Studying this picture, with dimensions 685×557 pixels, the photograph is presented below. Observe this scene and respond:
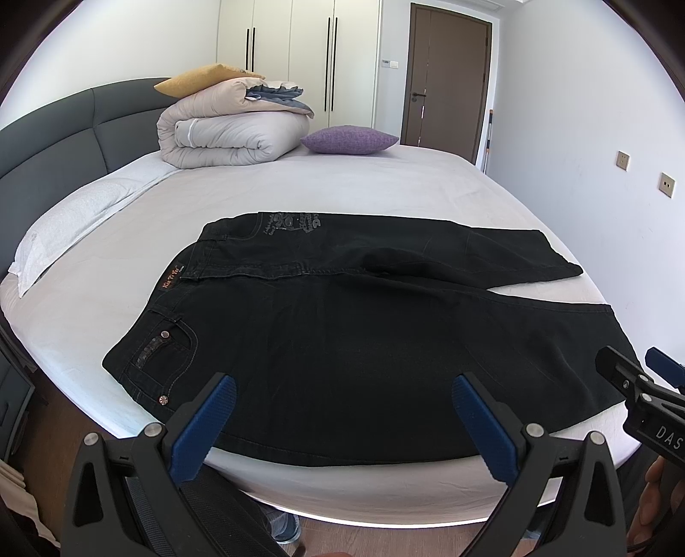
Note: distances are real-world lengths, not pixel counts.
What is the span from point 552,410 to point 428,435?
0.424ft

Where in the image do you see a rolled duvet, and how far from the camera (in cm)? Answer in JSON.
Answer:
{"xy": [231, 133], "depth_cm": 85.9}

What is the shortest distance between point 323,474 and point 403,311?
0.568 feet

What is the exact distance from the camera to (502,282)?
31.0cm

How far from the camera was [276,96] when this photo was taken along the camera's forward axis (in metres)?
0.942

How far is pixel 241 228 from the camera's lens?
394 mm

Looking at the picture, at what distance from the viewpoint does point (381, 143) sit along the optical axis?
1010 millimetres

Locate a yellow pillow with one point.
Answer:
(201,79)

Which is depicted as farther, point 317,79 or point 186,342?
point 317,79

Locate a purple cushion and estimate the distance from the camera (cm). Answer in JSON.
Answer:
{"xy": [349, 139], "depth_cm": 100.1}

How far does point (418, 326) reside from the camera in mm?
250

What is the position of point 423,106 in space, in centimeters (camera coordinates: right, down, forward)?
(83.4, -198.6, 210.4)

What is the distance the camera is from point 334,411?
182mm

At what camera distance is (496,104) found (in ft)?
5.876

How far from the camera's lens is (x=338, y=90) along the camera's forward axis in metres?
1.774

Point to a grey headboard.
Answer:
(64, 142)

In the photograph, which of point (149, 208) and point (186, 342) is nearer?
point (186, 342)

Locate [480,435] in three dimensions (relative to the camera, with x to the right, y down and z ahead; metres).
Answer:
(0.051, 0.051, 0.079)

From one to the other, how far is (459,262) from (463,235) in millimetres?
84

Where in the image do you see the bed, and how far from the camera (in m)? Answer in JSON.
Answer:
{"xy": [385, 193], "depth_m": 0.597}

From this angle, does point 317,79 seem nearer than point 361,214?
No

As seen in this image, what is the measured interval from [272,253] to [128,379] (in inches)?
9.49
